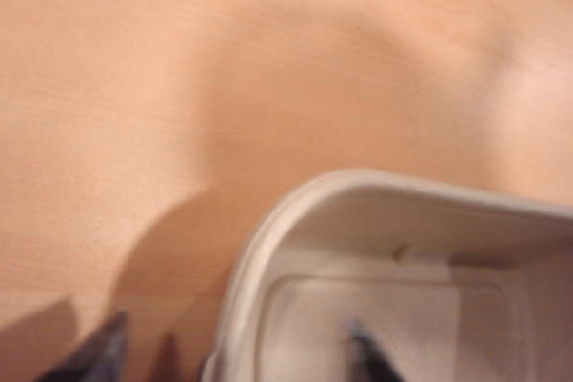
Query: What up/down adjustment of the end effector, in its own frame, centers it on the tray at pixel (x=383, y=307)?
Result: Down: 53 mm
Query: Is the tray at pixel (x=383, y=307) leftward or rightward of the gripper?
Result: Right
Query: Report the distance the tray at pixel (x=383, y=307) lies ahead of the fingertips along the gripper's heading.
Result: 53 mm
